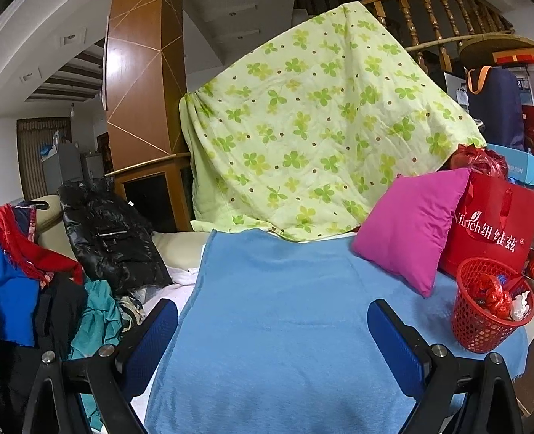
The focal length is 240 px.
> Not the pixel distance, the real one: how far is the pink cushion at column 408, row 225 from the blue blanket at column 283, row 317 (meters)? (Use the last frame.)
0.439 meters
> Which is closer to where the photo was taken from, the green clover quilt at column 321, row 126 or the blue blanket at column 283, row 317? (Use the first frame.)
The blue blanket
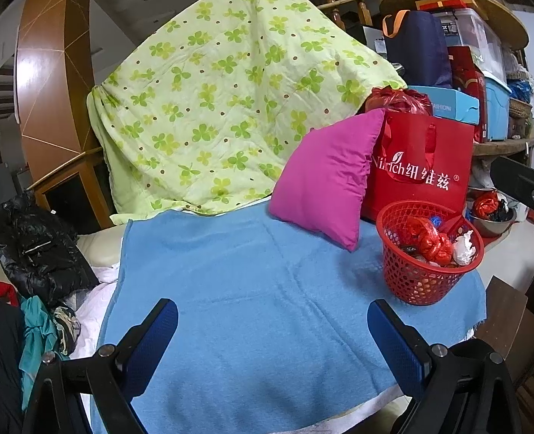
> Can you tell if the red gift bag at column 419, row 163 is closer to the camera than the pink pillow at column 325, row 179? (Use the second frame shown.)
Yes
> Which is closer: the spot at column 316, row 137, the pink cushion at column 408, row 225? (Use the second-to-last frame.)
The pink cushion at column 408, row 225
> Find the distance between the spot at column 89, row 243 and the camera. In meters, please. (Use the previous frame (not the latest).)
0.599 meters
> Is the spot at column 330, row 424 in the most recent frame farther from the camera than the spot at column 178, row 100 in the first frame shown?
No
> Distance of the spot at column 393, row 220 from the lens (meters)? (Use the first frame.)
0.651 meters
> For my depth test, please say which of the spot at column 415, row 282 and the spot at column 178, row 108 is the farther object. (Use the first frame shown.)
The spot at column 178, row 108
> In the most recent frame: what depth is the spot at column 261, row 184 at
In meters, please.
1.097 meters
